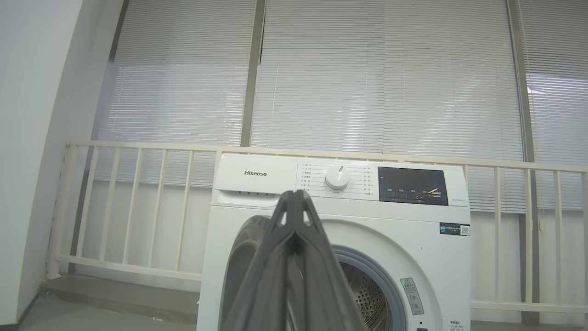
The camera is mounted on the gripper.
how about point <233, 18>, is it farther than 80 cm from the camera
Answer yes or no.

yes

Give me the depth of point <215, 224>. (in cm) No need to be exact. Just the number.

53

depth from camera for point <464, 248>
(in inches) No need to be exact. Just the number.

19

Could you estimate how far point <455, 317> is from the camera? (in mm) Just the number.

458

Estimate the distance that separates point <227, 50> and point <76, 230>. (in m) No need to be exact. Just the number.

1.50

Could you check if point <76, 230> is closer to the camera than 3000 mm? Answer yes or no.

yes

